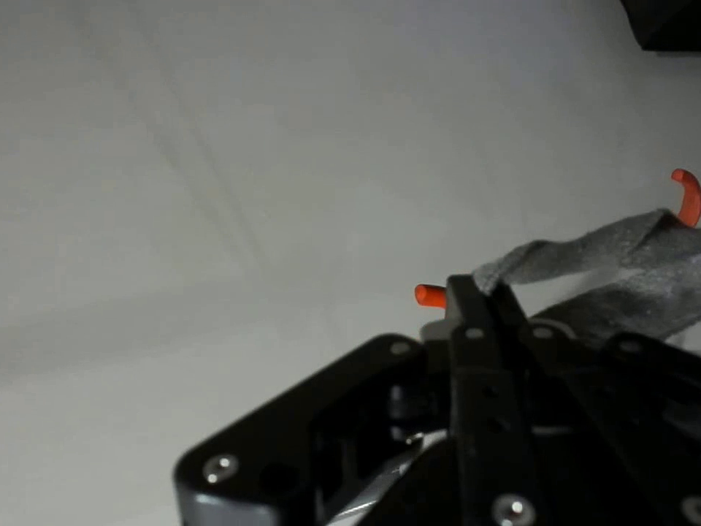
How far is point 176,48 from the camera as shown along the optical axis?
0.908m

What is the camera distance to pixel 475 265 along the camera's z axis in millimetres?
901

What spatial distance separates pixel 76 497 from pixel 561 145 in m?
0.986

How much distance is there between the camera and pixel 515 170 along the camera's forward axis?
3.271 ft

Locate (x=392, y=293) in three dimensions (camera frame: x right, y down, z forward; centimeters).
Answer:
(6.7, 4.8, 84.5)

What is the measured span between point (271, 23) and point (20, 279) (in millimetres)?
591

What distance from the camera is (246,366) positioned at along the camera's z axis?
2.468 ft

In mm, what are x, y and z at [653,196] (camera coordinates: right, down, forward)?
(622, -136, 1063)

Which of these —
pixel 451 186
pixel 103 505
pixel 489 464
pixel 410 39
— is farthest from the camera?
pixel 410 39

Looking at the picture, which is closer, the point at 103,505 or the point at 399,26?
the point at 103,505

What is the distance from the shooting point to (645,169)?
108.5 centimetres

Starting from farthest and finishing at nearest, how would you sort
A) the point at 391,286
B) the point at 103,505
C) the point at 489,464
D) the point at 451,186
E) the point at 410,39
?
the point at 410,39 → the point at 451,186 → the point at 391,286 → the point at 103,505 → the point at 489,464

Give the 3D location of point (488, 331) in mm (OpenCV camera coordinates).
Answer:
(34, 17, 129)

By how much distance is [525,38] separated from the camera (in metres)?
1.134

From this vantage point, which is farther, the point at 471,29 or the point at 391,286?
the point at 471,29

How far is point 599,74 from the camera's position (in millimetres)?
1152

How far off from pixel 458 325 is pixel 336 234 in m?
0.727

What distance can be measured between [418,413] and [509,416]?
36mm

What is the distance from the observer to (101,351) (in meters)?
0.716

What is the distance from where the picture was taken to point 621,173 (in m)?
1.064

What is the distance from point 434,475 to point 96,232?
2.553 ft

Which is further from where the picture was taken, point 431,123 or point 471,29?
point 471,29

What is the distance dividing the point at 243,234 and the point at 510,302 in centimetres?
70.6
